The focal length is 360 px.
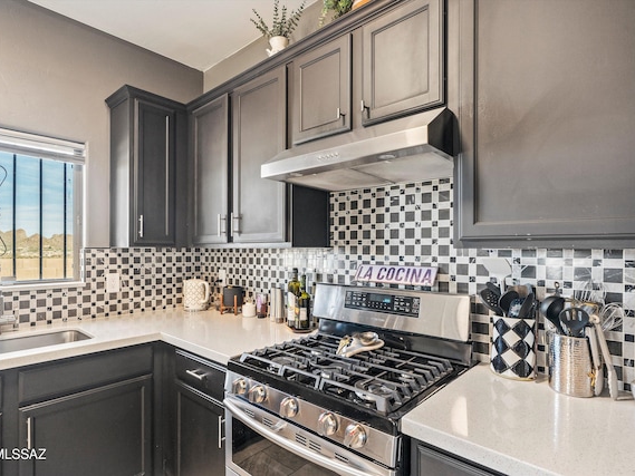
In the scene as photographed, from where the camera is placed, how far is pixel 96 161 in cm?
231

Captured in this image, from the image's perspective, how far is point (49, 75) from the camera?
2088 millimetres

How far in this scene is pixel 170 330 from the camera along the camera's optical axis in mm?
1909

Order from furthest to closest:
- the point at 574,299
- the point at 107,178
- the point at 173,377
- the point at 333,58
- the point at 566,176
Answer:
the point at 107,178 > the point at 173,377 > the point at 333,58 > the point at 574,299 > the point at 566,176

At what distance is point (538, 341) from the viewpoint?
131 cm

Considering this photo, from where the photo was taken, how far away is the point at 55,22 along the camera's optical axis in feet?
6.92

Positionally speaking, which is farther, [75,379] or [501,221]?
[75,379]

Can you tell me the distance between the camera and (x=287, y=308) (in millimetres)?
2003

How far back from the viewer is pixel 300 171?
143cm

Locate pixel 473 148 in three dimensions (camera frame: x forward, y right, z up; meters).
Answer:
(1.16, 0.50, 0.29)

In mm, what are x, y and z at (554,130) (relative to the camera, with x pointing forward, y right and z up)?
(1024, 661, 300)

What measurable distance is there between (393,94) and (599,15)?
602 millimetres

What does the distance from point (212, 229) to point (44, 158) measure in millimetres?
1118

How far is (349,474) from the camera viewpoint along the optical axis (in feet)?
3.26

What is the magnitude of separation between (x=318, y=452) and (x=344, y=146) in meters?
1.00

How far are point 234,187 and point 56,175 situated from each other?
1.19 meters

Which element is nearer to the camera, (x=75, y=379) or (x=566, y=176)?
(x=566, y=176)

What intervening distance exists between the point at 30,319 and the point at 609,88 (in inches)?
109

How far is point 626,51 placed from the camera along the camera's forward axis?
92 cm

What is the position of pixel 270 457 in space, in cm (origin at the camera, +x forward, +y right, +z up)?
(125, -17, -77)

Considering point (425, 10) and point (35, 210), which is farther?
point (35, 210)

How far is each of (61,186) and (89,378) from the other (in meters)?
1.27

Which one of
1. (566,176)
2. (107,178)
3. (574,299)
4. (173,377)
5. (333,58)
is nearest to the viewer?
(566,176)
